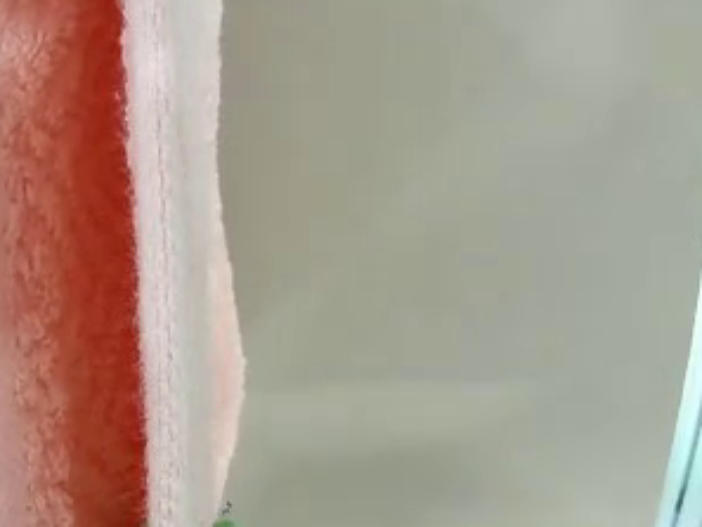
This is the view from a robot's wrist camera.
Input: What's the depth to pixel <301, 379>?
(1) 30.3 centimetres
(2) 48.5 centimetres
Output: 2
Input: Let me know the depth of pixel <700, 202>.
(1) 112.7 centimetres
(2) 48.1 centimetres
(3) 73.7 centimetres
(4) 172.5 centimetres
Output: 2
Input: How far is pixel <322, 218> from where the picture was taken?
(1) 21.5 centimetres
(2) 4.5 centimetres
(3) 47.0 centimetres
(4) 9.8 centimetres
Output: 3
